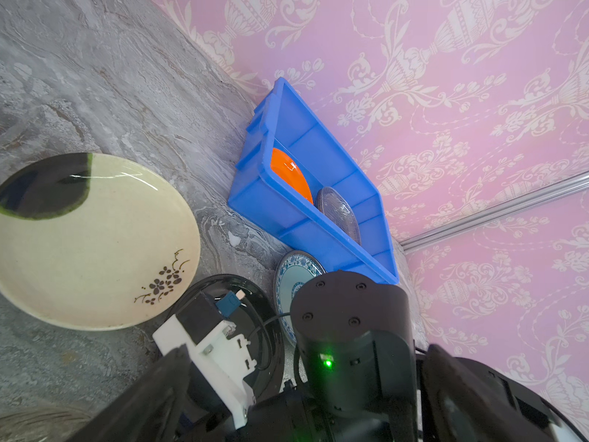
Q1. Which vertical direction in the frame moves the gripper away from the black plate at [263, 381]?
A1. up

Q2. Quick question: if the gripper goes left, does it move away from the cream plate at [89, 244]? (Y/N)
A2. N

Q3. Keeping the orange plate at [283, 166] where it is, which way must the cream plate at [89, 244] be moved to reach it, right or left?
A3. right

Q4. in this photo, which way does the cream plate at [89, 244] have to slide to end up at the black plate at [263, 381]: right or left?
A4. right

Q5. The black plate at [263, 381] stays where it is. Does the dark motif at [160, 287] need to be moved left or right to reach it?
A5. right

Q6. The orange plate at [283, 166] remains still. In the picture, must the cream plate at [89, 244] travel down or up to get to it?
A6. up

